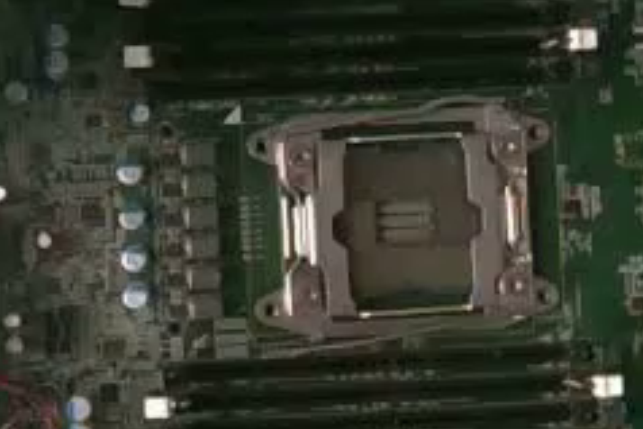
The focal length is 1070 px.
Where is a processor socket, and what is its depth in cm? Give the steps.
Pixel: (406, 201)
Edges: (281, 229), (529, 210)
Apparent size = sqrt((529 - 281)**2 + (229 - 210)**2) = 249 px
Real size ~ 8.4 cm
Distance from the camera = focal length * real size / apparent size = 1070 * 8.4 / 249 = 36.1 cm
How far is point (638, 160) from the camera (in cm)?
36.6
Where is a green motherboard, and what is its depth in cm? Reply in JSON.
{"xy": [244, 174], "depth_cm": 36.3}
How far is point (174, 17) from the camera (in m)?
0.360
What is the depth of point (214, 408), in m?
0.357
